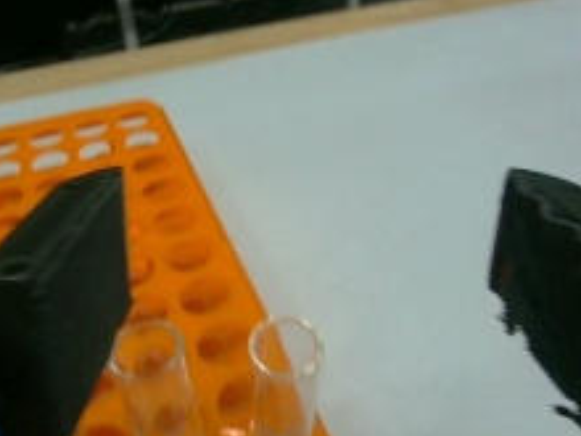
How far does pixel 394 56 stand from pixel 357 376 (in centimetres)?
30.2

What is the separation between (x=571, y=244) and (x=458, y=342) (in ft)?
0.593

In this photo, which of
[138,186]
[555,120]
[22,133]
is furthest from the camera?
[555,120]

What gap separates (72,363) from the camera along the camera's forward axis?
7.7 cm

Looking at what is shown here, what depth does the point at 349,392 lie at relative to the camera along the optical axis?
0.754ft

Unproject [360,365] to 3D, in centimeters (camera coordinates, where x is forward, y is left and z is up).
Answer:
(23.9, -2.8, -6.0)

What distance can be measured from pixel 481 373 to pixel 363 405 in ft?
0.166

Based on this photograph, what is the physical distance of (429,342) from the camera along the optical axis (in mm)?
249

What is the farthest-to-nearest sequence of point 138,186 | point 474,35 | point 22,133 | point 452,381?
point 474,35 → point 22,133 → point 138,186 → point 452,381

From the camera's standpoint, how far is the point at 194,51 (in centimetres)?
51.3

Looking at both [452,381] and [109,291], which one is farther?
[452,381]

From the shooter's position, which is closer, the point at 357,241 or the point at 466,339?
the point at 466,339

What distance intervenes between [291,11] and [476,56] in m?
1.817

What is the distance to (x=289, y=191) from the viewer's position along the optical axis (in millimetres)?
328

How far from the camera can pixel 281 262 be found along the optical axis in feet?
0.935

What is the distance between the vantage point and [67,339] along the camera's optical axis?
7.6cm

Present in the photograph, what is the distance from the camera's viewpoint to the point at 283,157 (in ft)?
1.161

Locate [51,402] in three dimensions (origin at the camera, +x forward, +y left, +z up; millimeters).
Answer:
(73, 31, -24)

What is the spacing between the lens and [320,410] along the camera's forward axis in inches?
8.83

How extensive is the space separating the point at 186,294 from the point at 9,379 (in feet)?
0.444

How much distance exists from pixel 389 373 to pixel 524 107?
0.244m

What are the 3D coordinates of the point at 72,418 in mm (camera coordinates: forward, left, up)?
(78, 30, -27)

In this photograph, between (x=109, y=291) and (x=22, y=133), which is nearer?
(x=109, y=291)
